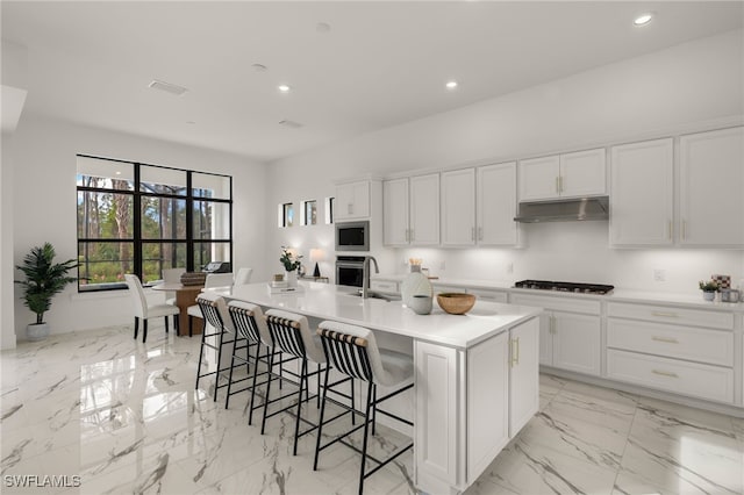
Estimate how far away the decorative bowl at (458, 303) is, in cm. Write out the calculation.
Endpoints: (436, 301), (475, 302)
Actual size: about 25.4 cm
Size in pixels = sqrt((475 - 436)^2 + (302 - 301)^2) = 39 px
Focal length: about 370 px
Depth = focal length * actual size / size in pixels = 370 * 25.4 / 39 = 241.0 cm
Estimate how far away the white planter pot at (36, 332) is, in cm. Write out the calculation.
Endpoints: (26, 331), (48, 331)
Actual size: about 30.6 cm
Size in pixels = 48 - 26 = 22 px
Depth = focal length * actual size / size in pixels = 370 * 30.6 / 22 = 514.6 cm
